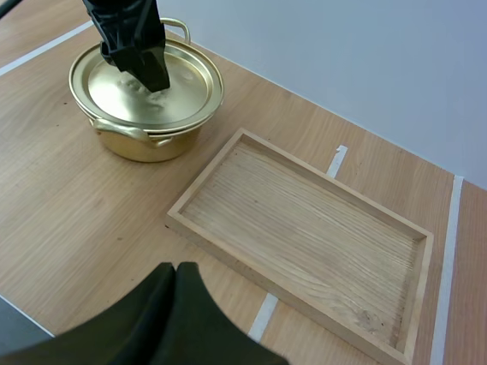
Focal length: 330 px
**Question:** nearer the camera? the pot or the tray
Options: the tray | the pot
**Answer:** the pot

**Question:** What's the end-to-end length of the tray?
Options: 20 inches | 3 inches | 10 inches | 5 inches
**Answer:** 10 inches

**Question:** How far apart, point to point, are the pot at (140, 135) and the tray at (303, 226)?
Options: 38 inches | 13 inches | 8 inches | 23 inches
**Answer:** 8 inches

